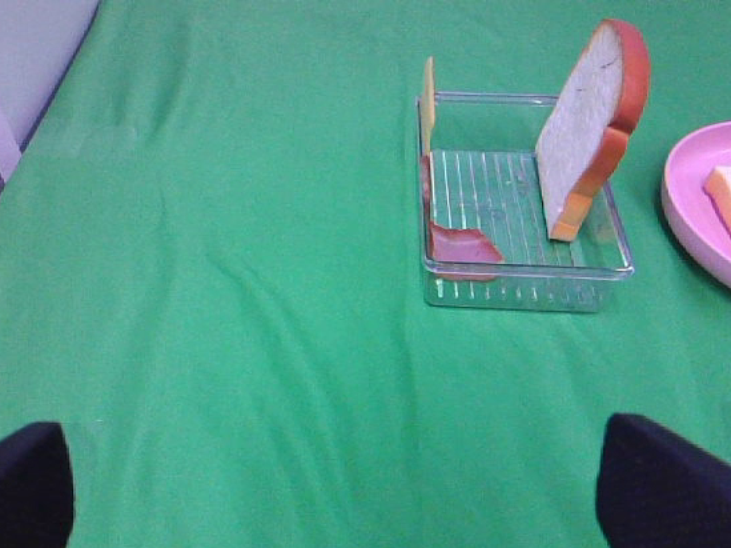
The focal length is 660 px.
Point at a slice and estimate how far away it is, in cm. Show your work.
Pixel: (581, 147)
Endpoints: (545, 216), (638, 30)
Apparent span = √((638 - 545)² + (216 - 30)²) = 208 px
Real span ≈ 13.9 cm
Distance from the camera = focal length · real span / apparent span = 660 · 13.9 / 208 = 44.1 cm
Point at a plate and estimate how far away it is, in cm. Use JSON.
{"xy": [726, 143], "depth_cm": 55.0}
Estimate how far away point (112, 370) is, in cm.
42.1
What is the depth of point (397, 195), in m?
0.533
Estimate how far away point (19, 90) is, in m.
0.558
